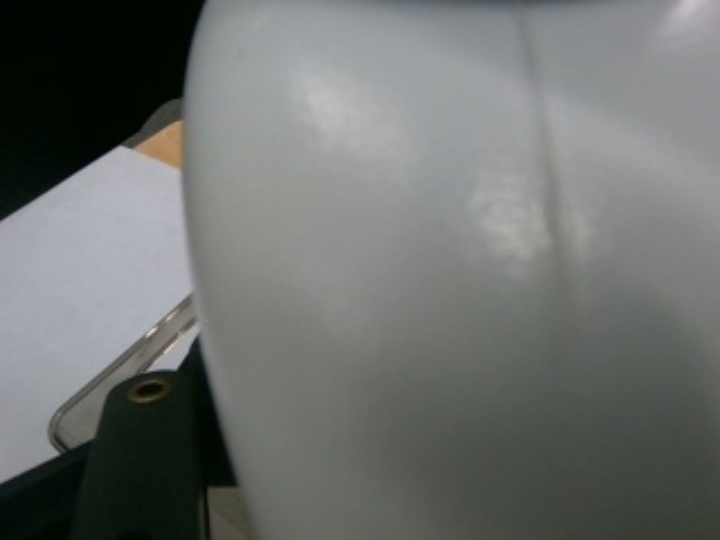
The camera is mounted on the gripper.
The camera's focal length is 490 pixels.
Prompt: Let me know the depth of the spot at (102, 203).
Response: 40.1 centimeters or so.

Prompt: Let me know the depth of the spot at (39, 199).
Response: 41.1 centimeters or so.

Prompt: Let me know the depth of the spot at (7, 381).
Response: 29.7 centimeters or so.

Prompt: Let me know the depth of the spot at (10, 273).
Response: 35.5 centimeters or so.

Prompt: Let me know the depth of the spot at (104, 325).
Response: 32.1 centimeters or so.

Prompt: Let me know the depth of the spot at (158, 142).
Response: 47.7 centimeters or so.

